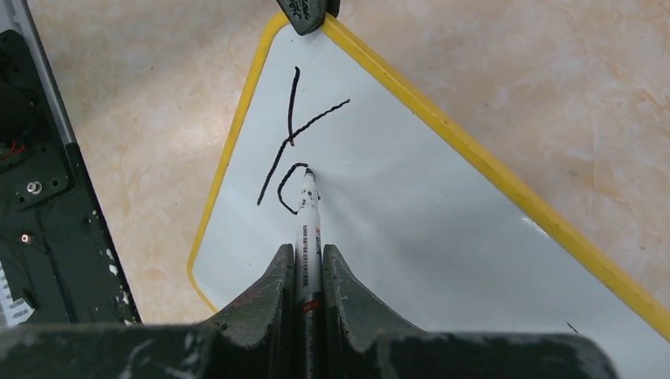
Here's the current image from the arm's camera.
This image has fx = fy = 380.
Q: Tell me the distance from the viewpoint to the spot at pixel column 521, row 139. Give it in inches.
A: Estimated at 14.3 inches.
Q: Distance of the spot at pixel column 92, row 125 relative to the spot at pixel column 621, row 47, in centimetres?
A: They're about 54.0 centimetres apart.
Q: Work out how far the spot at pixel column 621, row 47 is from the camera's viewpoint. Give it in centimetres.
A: The depth is 36.9 centimetres.
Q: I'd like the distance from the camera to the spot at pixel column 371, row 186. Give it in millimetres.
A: Estimated at 169 millimetres.
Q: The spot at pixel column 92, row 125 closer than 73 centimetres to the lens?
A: Yes
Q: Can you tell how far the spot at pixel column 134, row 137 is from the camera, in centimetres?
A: Looks like 39.3 centimetres.
